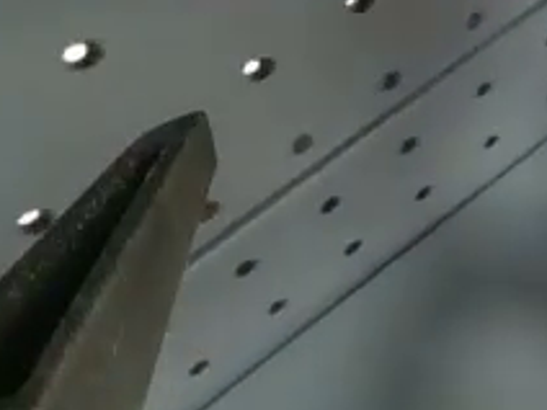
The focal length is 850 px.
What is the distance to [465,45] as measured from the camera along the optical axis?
0.638ft

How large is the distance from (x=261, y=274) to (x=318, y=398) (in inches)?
1.57

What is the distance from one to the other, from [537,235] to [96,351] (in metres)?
0.159

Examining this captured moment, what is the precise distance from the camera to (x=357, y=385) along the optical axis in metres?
0.222

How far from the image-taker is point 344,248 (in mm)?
221

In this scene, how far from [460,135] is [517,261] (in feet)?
0.126

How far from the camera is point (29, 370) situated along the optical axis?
9.4cm

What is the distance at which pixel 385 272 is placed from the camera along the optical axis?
23.4 centimetres

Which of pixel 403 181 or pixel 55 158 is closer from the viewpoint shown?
pixel 55 158

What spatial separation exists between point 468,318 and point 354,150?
2.31 inches

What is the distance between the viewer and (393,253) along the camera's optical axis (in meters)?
0.235

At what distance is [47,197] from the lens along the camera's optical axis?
0.158 m

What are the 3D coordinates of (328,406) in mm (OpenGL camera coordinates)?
(15, -52, -222)

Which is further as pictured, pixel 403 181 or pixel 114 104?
pixel 403 181

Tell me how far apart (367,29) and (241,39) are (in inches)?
1.17

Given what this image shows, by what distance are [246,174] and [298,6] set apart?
0.126ft

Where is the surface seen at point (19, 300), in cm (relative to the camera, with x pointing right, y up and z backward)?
(-2.5, -1.0, -9.6)

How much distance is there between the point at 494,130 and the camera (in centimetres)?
22.5

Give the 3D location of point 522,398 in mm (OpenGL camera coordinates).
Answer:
(62, -49, -206)

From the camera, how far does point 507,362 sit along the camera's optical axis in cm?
21.1
